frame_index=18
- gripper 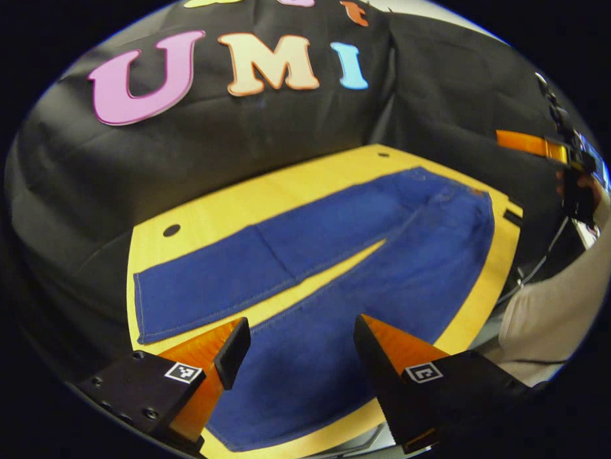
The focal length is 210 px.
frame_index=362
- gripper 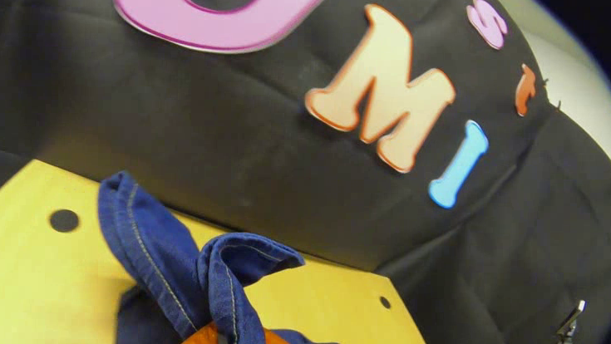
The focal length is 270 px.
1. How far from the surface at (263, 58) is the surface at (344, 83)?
127 millimeters
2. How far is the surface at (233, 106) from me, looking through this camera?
371 millimeters
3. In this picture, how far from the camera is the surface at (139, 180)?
397 millimeters
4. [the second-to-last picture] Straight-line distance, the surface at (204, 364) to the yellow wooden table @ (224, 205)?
541 millimeters
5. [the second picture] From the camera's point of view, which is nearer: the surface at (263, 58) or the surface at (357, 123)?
the surface at (263, 58)
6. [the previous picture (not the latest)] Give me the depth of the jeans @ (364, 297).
289 millimeters
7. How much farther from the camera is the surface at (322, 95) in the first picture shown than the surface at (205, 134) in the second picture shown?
241 millimeters
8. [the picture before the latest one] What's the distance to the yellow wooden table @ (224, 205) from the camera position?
558 millimeters
